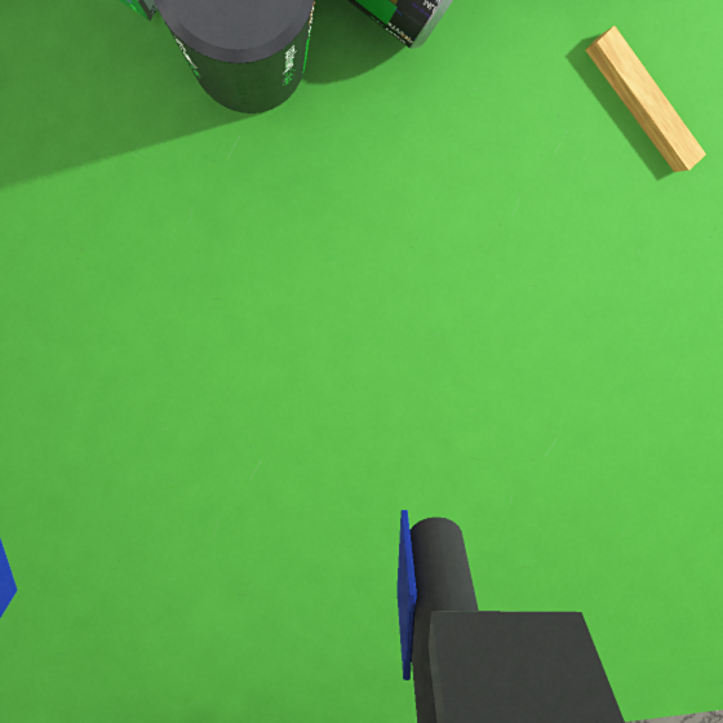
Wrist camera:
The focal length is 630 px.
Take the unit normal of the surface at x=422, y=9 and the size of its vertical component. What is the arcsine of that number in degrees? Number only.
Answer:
40
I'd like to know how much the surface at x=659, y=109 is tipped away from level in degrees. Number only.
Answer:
0
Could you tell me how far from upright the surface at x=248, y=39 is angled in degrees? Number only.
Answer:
90
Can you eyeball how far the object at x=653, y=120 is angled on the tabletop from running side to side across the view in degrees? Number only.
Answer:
47
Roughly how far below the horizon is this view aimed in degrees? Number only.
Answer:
76
